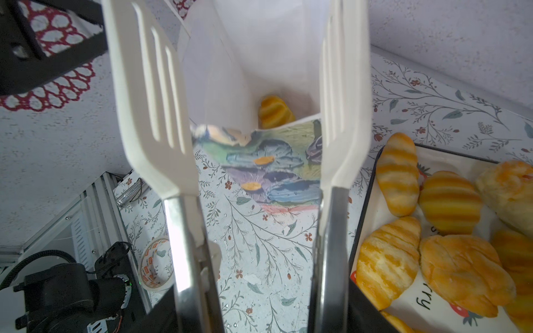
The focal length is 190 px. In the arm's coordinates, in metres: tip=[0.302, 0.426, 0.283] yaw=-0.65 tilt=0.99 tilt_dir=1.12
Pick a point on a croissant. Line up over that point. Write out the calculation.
Croissant: pixel (397, 170)
Spot straight below the gripper: (306, 268)
Offset right in the image: about 0.161 m
Offset up in the image: about 0.127 m
Image right, in the arm's axes = (cos(yaw), sin(yaw)) = (cos(-0.65), sin(-0.65)) = (0.796, -0.605)
Image up, in the arm's axes = (-sin(yaw), cos(yaw)) = (0.605, 0.796)
Move = offset right * image right + offset up * image up = 0.161 * (0.796, -0.605) + 0.127 * (0.605, 0.796) = (0.205, 0.004) m
New position = tip + move = (0.302, 0.426) + (0.205, 0.004) = (0.507, 0.430) m
Distance to move = sqrt(0.205^2 + 0.004^2) = 0.205 m
Lined up before moving (within 0.02 m)? 0.205 >= 0.02, so no
